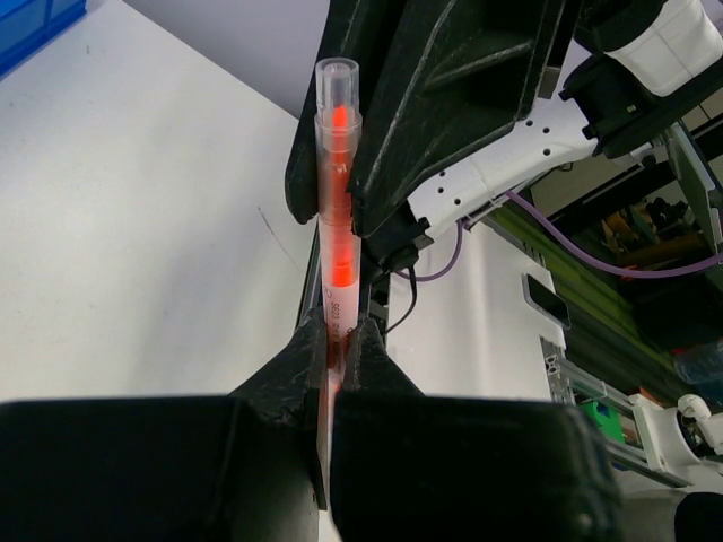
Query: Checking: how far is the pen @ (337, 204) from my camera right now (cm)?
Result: 10
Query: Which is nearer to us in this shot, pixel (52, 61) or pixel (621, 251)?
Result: pixel (52, 61)
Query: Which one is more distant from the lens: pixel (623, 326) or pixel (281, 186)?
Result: pixel (623, 326)
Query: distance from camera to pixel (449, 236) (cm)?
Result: 83
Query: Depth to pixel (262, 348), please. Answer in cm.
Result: 48
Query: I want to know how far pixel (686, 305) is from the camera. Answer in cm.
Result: 360
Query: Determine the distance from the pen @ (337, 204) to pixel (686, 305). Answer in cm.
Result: 442
